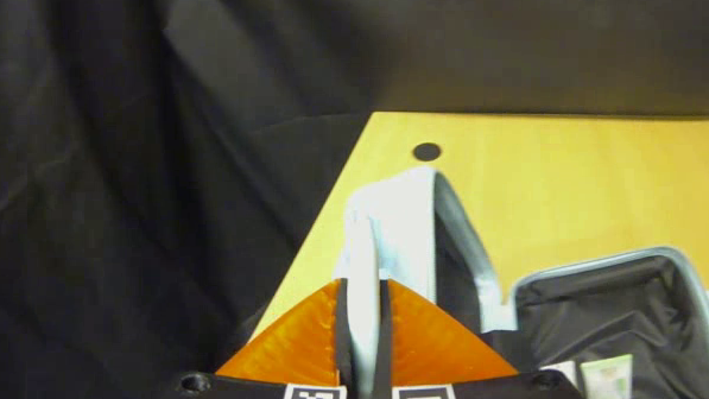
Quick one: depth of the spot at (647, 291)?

approx. 14.0 in

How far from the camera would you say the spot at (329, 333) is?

approx. 4.3 in

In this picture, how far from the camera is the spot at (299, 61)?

approx. 28.0 in

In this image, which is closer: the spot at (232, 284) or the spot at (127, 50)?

the spot at (127, 50)

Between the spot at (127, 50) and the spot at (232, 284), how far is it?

approx. 25.1 in

